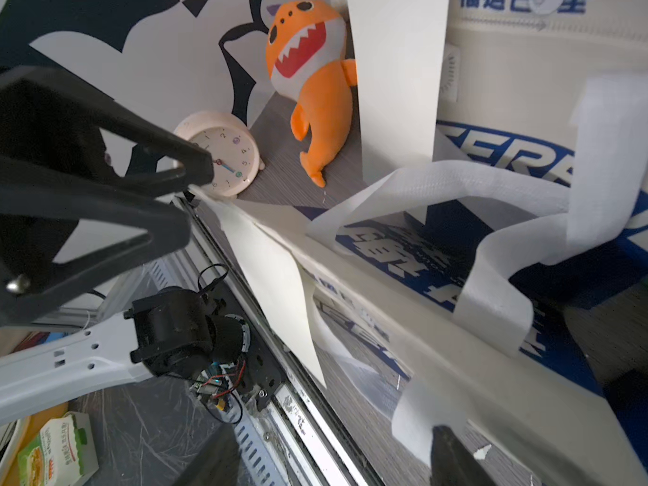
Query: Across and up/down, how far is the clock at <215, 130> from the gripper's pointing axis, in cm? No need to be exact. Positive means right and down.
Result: [-18, -4]
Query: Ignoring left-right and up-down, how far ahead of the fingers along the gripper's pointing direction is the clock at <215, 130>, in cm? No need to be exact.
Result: 41
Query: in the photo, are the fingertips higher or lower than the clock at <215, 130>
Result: lower
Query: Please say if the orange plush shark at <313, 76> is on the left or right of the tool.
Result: left
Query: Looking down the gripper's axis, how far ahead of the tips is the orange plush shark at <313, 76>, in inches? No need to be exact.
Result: 16
